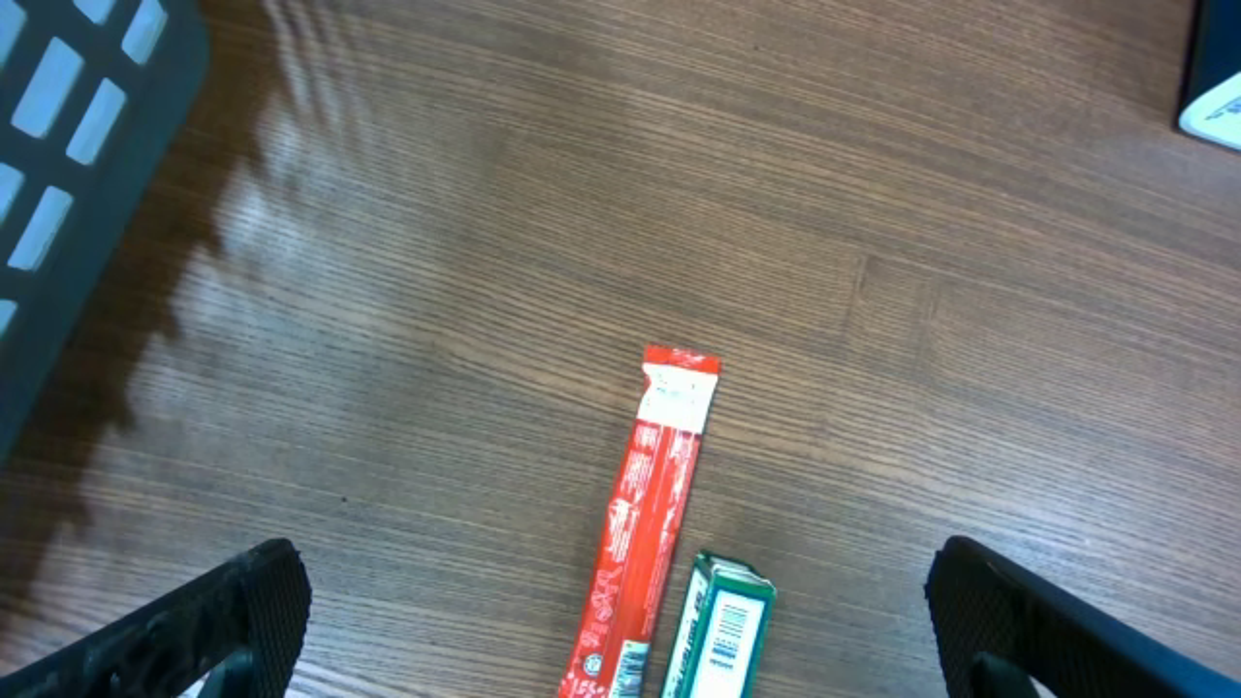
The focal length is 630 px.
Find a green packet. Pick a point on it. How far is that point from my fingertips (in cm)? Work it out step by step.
Where the fingertips would meet: at (615, 573), depth ≈ 9.5 cm
Green packet: at (730, 594), depth ≈ 22.4 cm
Ahead = object depth - fingertip depth = 22.4 - 9.5 = 12.9 cm
Right of the fingertips ≈ 4.0 cm
Down from the fingertips ≈ 5.3 cm
Total distance = sqrt(ahead^2 + right^2 + down^2) = sqrt(12.9^2 + 4.0^2 + 5.3^2) = 14.5 cm
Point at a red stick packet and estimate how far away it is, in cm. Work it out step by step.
Location: (683, 371)
Opposite edges: (607, 520), (675, 536)
Apparent size = sqrt((675 - 607)^2 + (536 - 520)^2) = 70 px
Physical size ≈ 2.8 cm
Distance from the camera = focal length * physical size / apparent size = 630 * 2.8 / 70 = 25.2 cm
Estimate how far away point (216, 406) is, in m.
0.238
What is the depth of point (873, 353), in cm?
27.5
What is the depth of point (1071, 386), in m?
0.287
